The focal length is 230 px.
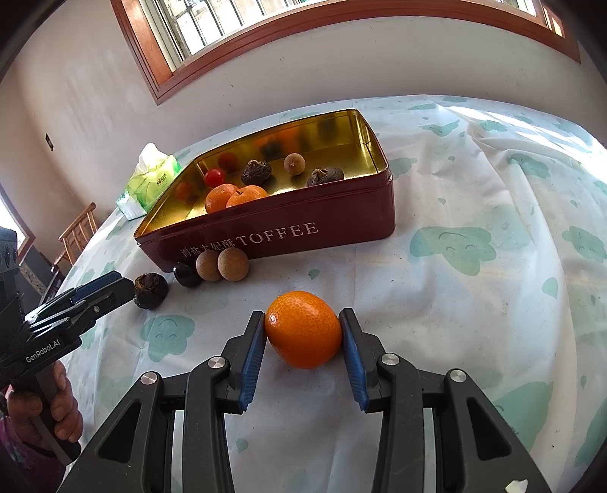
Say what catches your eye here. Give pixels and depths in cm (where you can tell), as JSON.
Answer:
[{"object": "wooden chair", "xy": [78, 231]}, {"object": "orange", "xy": [304, 330], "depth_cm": 10.0}, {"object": "dark fruit", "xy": [151, 290], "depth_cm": 16.9}]

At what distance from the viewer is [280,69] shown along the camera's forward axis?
1.673ft

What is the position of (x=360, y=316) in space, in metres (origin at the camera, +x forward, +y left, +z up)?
(0.126, -0.033, -0.033)

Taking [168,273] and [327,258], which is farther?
[168,273]

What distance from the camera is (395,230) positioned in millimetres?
159

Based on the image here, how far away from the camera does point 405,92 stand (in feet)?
1.52

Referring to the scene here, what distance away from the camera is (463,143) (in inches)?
7.31

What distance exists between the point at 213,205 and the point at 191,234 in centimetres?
6.2

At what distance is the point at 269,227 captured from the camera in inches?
6.21

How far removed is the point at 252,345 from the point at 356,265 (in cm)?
8.8

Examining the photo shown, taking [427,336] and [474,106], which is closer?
[427,336]

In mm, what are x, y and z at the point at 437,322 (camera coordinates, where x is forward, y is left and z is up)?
(107, -73, -34)

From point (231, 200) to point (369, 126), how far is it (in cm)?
14.1

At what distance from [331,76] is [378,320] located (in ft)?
2.15

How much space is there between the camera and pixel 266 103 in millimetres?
613

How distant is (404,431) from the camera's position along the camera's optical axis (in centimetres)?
4.4

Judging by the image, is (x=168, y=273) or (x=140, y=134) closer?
(x=168, y=273)

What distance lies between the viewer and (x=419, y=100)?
14.11 inches
